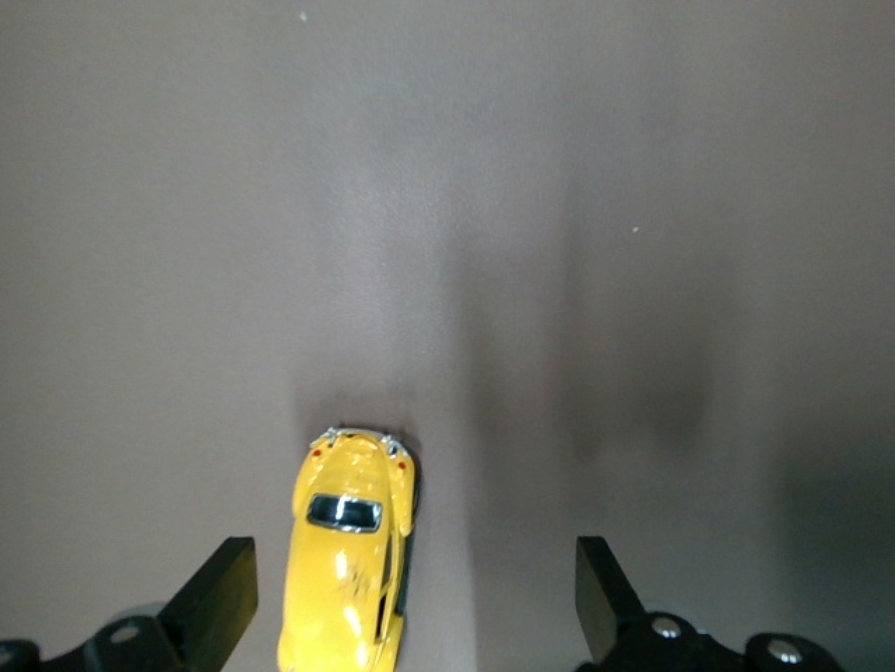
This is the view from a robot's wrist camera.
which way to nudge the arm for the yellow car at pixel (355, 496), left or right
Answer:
Hmm, left.
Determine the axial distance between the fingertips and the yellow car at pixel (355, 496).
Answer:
The yellow car at pixel (355, 496) is 2.6 cm ahead.
